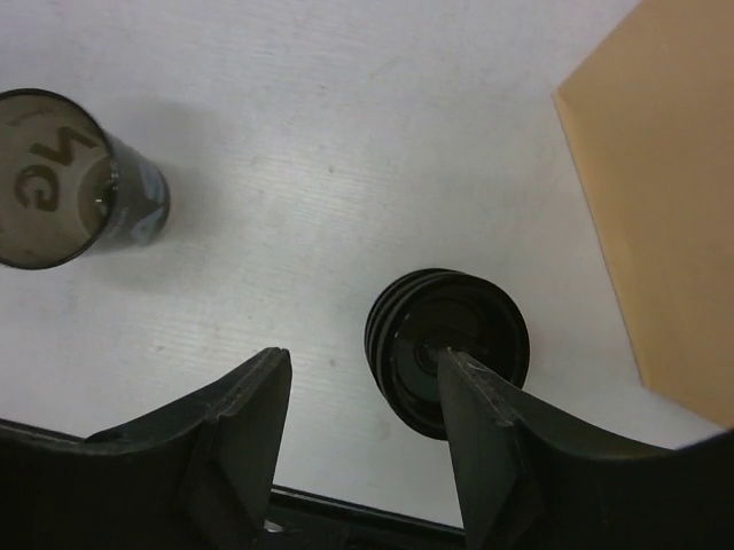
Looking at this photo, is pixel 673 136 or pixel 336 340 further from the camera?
pixel 336 340

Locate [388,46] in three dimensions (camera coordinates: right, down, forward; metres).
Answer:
(0.016, -0.153, 0.303)

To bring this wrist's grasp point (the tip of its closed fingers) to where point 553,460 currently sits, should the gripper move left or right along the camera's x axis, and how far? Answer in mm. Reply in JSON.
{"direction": "right", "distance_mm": 26}

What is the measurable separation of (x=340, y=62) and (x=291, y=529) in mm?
328

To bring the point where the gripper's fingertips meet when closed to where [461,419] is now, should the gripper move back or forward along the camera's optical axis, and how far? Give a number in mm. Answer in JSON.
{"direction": "back", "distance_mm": 44}

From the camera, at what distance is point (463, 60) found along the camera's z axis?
301 mm

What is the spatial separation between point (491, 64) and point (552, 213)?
0.108 metres

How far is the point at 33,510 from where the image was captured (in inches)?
1.56

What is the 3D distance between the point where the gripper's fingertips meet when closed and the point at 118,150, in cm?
16.3

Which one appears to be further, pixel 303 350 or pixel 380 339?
pixel 303 350

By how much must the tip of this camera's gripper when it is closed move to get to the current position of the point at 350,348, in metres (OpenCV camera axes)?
(-0.007, 0.033, 0.161)

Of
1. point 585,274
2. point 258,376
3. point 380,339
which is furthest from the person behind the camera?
point 585,274

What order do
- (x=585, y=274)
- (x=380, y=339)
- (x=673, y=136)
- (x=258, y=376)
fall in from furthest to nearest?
(x=585, y=274), (x=380, y=339), (x=673, y=136), (x=258, y=376)

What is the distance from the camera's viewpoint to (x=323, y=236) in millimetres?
309

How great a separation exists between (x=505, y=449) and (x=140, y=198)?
0.237 metres

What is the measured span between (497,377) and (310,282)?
8.48 inches

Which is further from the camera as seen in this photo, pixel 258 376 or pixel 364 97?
pixel 364 97

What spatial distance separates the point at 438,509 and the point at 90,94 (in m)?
0.378

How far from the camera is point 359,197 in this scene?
0.307 metres

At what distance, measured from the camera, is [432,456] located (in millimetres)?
312

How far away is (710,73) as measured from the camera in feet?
0.562

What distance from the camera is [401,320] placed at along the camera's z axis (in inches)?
9.98

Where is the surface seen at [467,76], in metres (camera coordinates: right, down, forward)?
(0.069, -0.133, 0.301)

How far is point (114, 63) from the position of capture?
0.309 meters

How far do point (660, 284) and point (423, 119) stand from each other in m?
0.175

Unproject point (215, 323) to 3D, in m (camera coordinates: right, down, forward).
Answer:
(-0.104, 0.035, 0.314)

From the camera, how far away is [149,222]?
0.270 m
